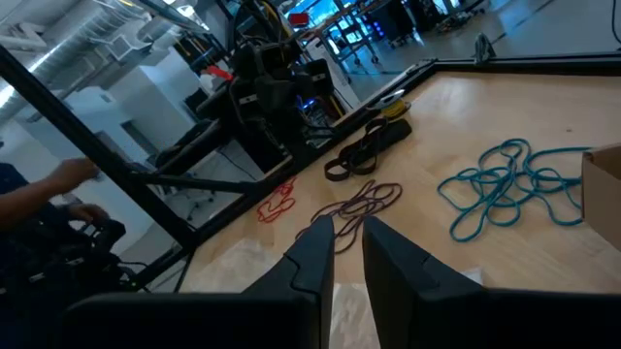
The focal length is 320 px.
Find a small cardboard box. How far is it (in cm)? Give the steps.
Location: (603, 158)
Opposite edges: (601, 147), (601, 235)
Apparent size = 235 - 147 = 88 px
Physical size ~ 5.2 cm
Depth = focal length * physical size / apparent size = 320 * 5.2 / 88 = 18.9 cm
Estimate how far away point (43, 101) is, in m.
0.627
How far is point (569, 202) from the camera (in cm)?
25.7
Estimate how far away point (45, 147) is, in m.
4.053
